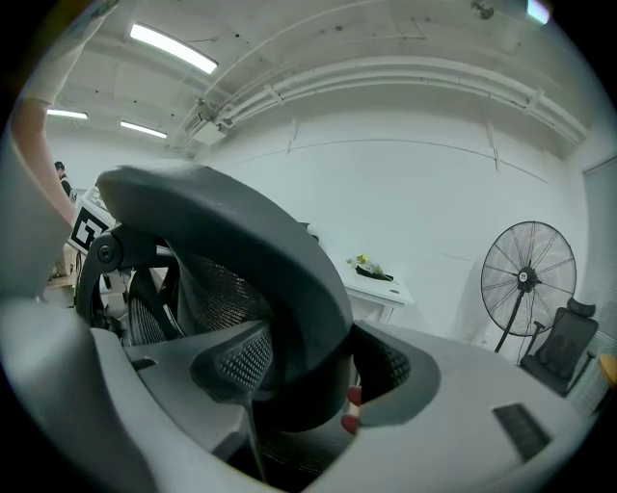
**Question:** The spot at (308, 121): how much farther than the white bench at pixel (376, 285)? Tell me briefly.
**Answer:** I'd say 0.90 m.

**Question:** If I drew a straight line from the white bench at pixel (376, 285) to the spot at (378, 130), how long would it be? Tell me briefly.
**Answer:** They're about 1.91 m apart.

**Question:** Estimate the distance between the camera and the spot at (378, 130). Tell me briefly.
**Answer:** It's about 1.53 m away.

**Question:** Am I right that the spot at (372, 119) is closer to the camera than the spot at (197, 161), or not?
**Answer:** yes

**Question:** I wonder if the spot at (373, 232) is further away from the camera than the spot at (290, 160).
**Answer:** no

